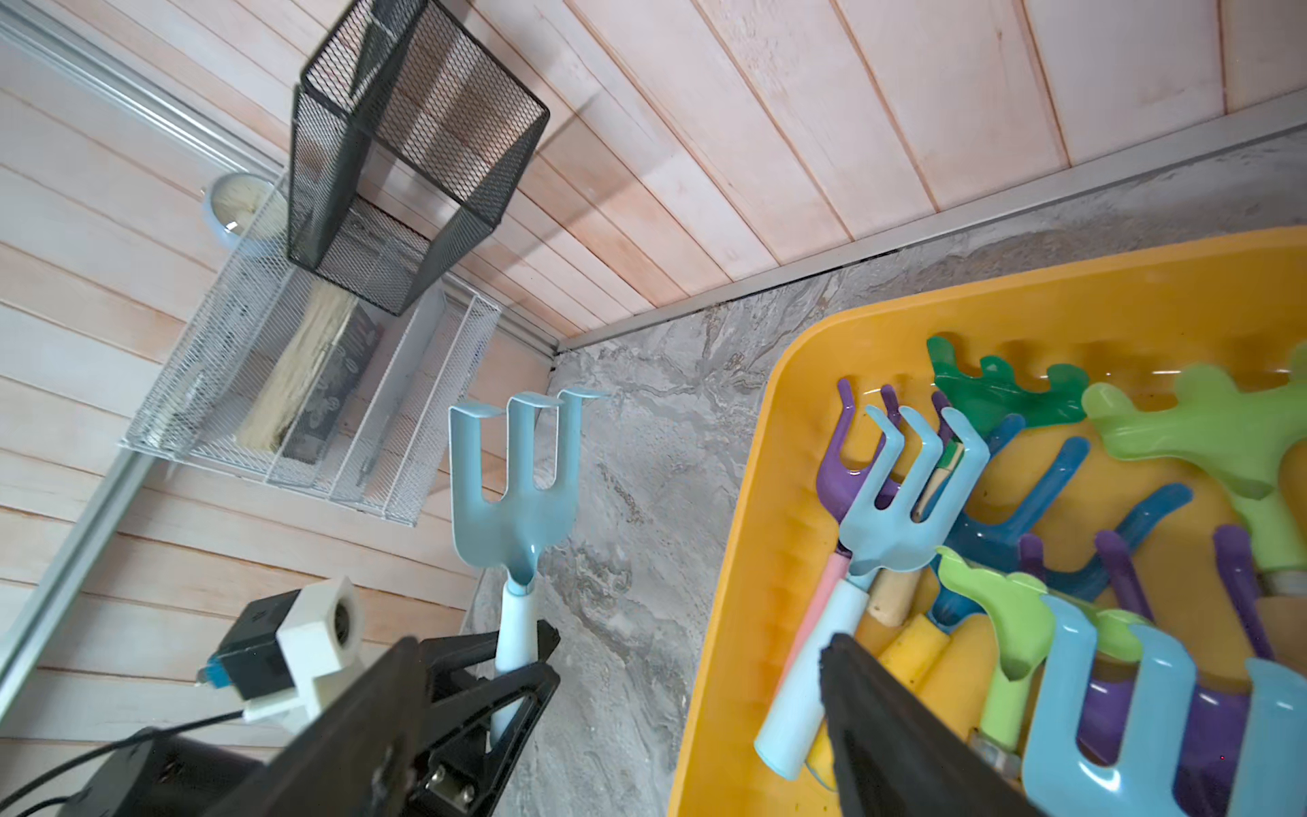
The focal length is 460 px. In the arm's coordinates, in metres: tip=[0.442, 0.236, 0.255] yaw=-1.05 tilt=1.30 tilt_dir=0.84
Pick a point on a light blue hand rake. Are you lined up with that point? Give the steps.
Light blue hand rake: pixel (1073, 787)
Going straight down, the gripper lands at: (1009, 751)
Offset right in the image ≈ 0.026 m
Offset up in the image ≈ -0.015 m
Image right, in the arm's axes = (cos(yaw), sin(yaw)) = (cos(-1.05), sin(-1.05)) = (0.498, -0.867)
Image up, in the arm's axes = (-sin(yaw), cos(yaw)) = (0.867, 0.498)
Move = offset right × image right + offset up × image up = 0.026 × (0.498, -0.867) + (-0.015) × (0.867, 0.498) = (0.000, -0.030) m
New position = tip + move = (0.442, 0.236) + (0.000, -0.030) = (0.442, 0.206) m
Length of the move = √(0.000² + (-0.030)²) = 0.030 m
Lined up (within 0.02 m)? 0.030 ≥ 0.02, so no
